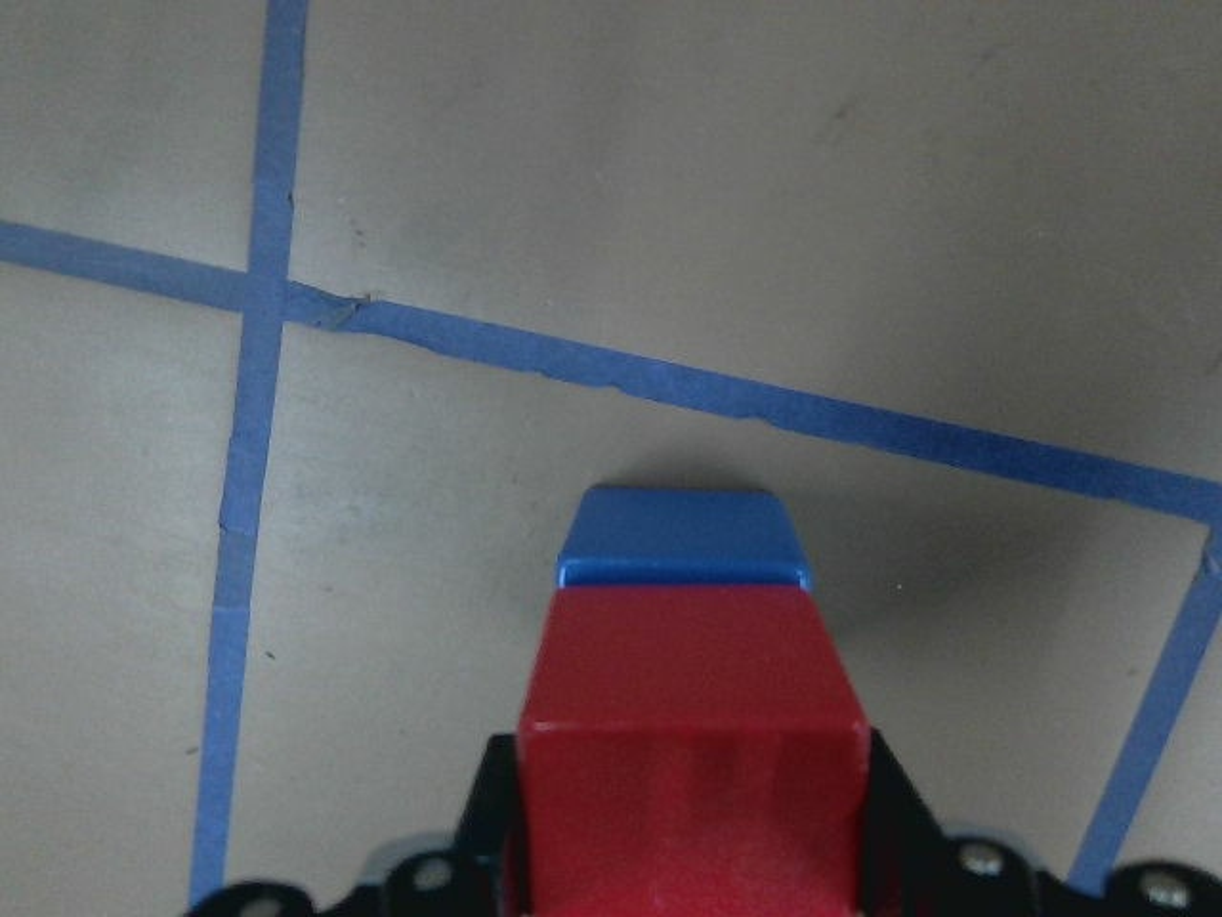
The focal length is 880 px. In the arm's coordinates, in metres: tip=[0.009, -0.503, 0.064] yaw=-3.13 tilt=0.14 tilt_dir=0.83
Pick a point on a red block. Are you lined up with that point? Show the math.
Red block: pixel (694, 734)
Where the gripper would land: (682, 784)
Error right in the picture ≈ 0.002 m
Error up in the picture ≈ 0.022 m
Picture right, in the arm's axes = (cos(yaw), sin(yaw)) = (cos(-3.13), sin(-3.13)) = (-1.000, -0.012)
Picture up, in the arm's axes = (-sin(yaw), cos(yaw)) = (0.012, -1.000)
Move = error right × picture right + error up × picture up = 0.002 × (-1.000, -0.012) + 0.022 × (0.012, -1.000) = (-0.002, -0.022) m
Goal = tip + move = (0.009, -0.503) + (-0.002, -0.022) = (0.007, -0.525) m
Length of the move = √((-0.002)² + (-0.022)²) = 0.022 m
Lined up (within 0.02 m)? 0.022 ≥ 0.02, so no
